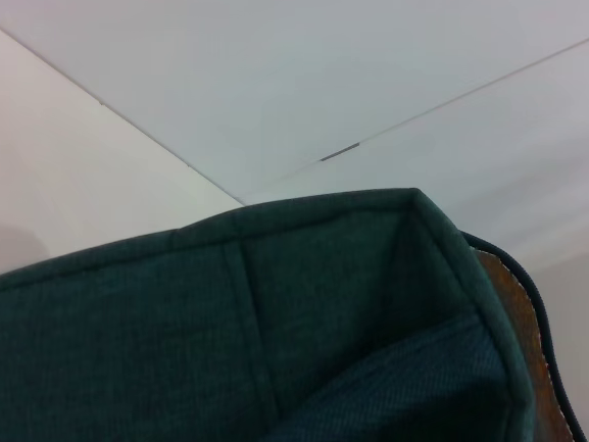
<question>How much distance separates the camera from the spot at pixel (207, 181), in metres? Answer in JSON.</question>
<answer>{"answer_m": 0.596}</answer>
<question>How much distance separates the camera from the spot at pixel (533, 170), in metres? Answer in JSON.</question>
<answer>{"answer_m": 0.827}</answer>
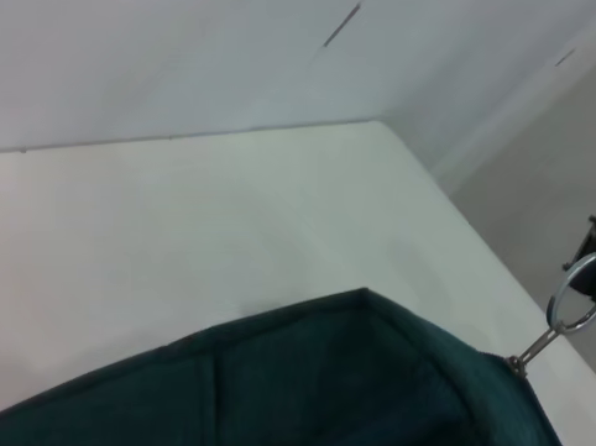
<question>How much distance separates the camera from the spot at pixel (210, 260), in metres? Answer in JSON.</question>
<answer>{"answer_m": 0.516}</answer>
<question>How much distance separates the camera from the spot at pixel (291, 236), in metres? Answer in JSON.</question>
<answer>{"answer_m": 0.599}</answer>
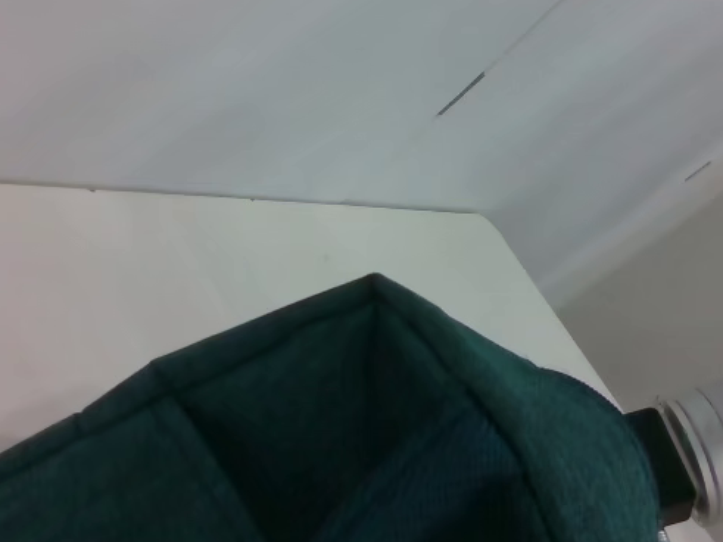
<question>How much distance separates the camera from the spot at pixel (130, 340), in metres? Answer in JSON.</question>
<answer>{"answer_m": 0.432}</answer>
<question>How much distance separates the camera from the spot at pixel (46, 58), in metres? Answer in JSON.</question>
<answer>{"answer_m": 0.368}</answer>
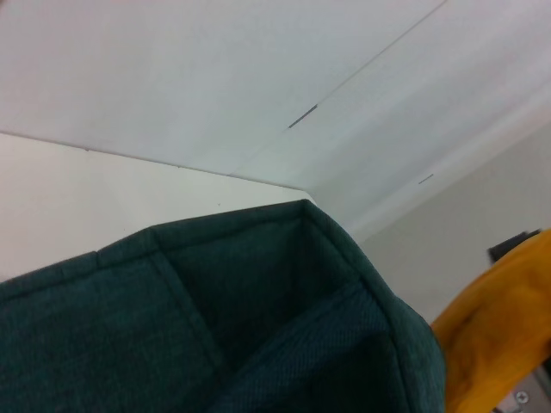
<question>How much distance separates the camera from the spot at pixel (42, 202), in metres? Answer in JSON.</question>
<answer>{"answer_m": 0.388}</answer>
<question>How much distance separates the camera from the spot at pixel (241, 83), in metres? Answer in JSON.</question>
<answer>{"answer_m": 0.483}</answer>
